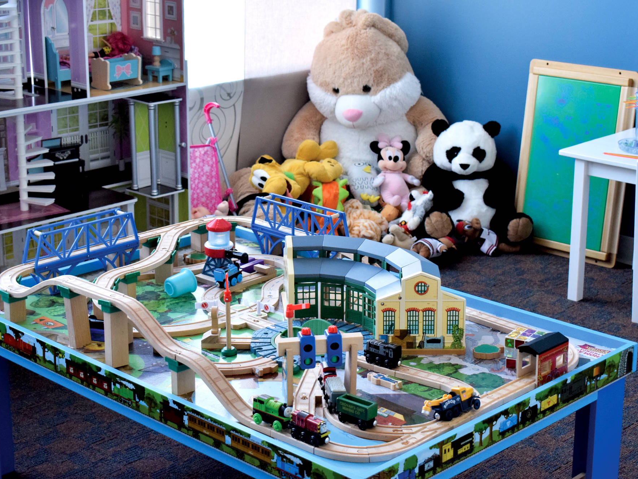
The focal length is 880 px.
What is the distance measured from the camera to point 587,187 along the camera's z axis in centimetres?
365

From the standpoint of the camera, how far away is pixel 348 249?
2.30 meters

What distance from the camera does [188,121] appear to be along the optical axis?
3.74m

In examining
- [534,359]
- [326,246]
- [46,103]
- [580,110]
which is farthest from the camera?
[580,110]

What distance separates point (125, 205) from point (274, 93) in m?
1.25

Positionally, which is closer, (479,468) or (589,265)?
(479,468)

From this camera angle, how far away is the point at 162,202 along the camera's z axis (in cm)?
399

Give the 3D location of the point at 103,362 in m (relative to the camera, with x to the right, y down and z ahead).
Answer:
(-0.49, 0.28, 2.01)

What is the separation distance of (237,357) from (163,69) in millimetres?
1968

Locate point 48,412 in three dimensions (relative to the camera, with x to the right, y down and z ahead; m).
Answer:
(-0.87, 0.55, 2.84)

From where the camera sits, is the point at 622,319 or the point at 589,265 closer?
the point at 622,319

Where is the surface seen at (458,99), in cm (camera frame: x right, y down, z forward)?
(75, -76, 477)

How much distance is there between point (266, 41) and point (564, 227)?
1.75m

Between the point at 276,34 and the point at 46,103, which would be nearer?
the point at 46,103

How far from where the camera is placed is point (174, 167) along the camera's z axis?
3849 millimetres

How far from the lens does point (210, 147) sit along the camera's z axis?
4.20 m

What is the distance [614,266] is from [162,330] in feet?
9.29

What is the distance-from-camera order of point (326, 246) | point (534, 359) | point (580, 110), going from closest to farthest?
point (534, 359), point (326, 246), point (580, 110)

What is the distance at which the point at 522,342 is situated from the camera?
1977mm

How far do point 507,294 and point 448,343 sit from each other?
6.04ft

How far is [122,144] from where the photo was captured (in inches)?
158

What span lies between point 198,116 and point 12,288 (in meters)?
2.19

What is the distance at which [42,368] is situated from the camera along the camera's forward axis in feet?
6.92
